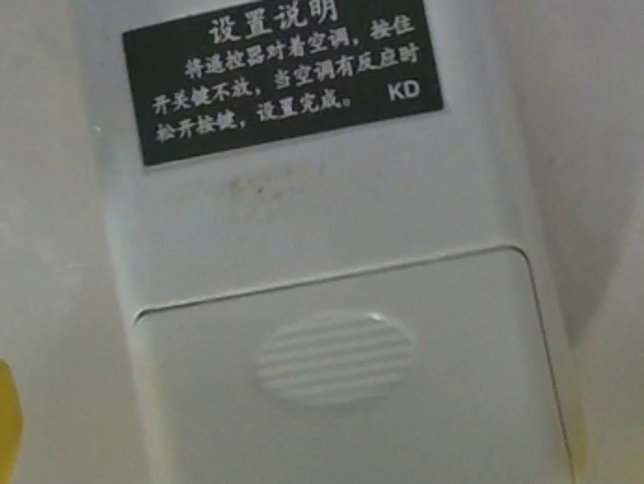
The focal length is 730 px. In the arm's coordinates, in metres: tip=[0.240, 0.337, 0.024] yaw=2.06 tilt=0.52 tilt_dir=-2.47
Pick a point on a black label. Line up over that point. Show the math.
Black label: pixel (330, 58)
Spot straight below the gripper: (334, 399)
Gap right in the image ≈ 0.000 m
Gap up in the image ≈ 0.043 m
Image right, in the arm's axes = (cos(yaw), sin(yaw)) = (cos(2.06), sin(2.06)) = (-0.470, 0.883)
Image up, in the arm's axes = (-sin(yaw), cos(yaw)) = (-0.883, -0.470)
Move = gap right × image right + gap up × image up = 0.000 × (-0.470, 0.883) + 0.043 × (-0.883, -0.470) = (-0.038, -0.020) m
Goal = tip + move = (0.240, 0.337) + (-0.038, -0.020) = (0.202, 0.317) m
Distance to move = √((-0.038)² + (-0.020)²) = 0.043 m
Lined up to begin with (within 0.02 m)? 0.043 ≥ 0.02, so no
